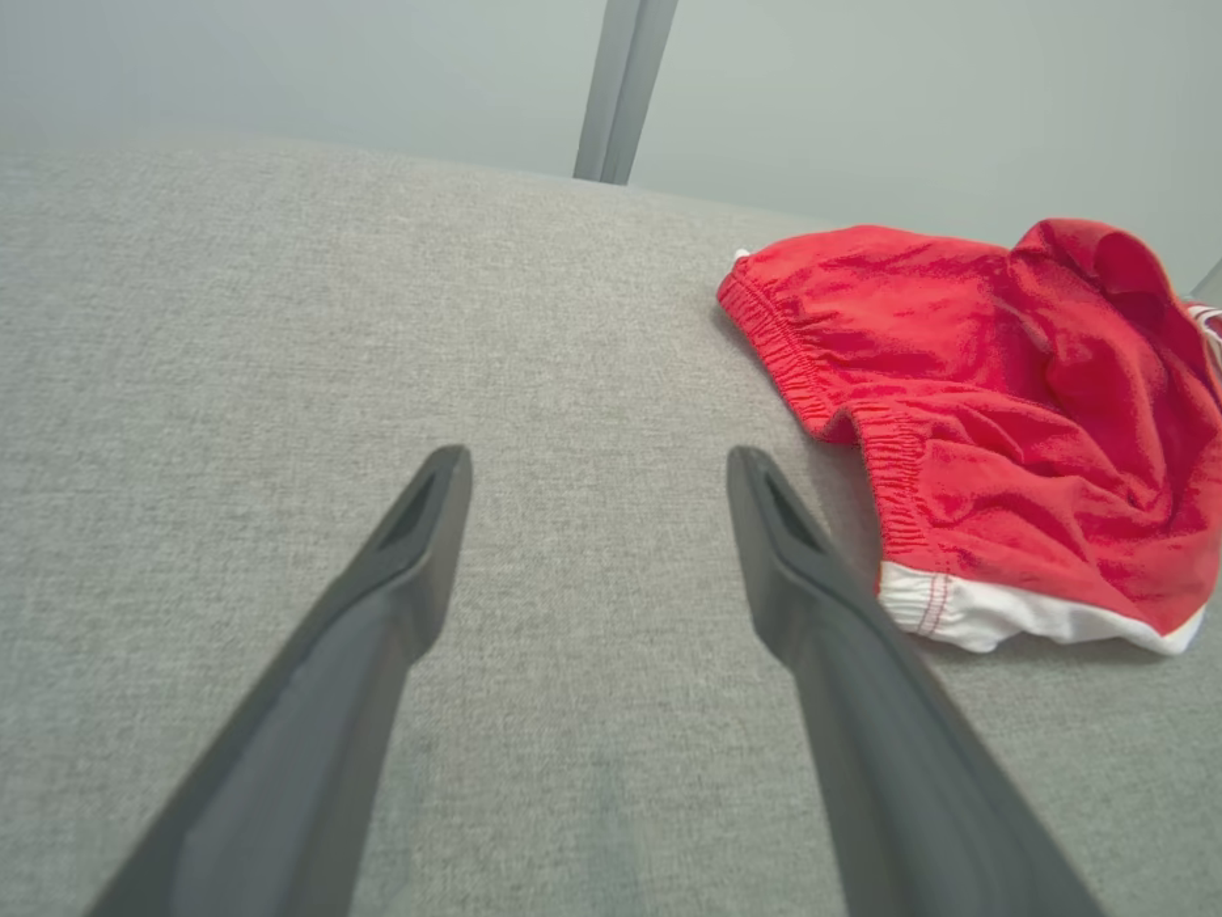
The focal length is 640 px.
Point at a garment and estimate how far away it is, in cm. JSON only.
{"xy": [1006, 366], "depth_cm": 27.2}
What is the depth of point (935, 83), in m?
0.715
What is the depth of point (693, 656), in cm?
18.0
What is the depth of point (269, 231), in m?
0.280
